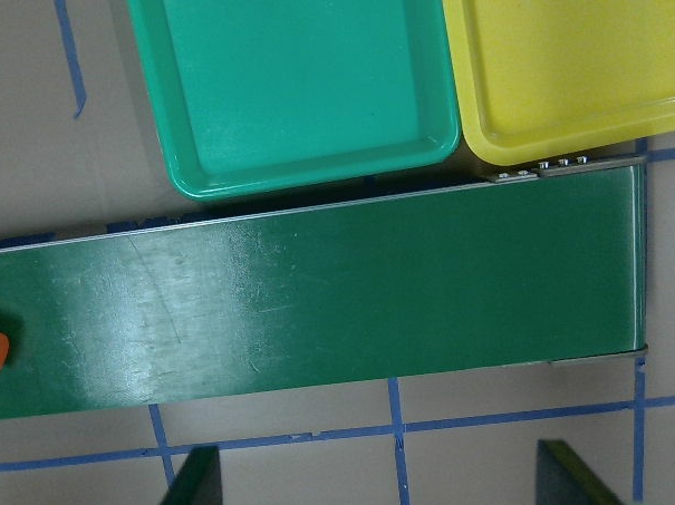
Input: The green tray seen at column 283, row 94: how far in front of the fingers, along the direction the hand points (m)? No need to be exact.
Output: 0.31
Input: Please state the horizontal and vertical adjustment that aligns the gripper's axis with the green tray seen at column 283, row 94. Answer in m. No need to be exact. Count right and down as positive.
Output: [-0.06, -0.17]
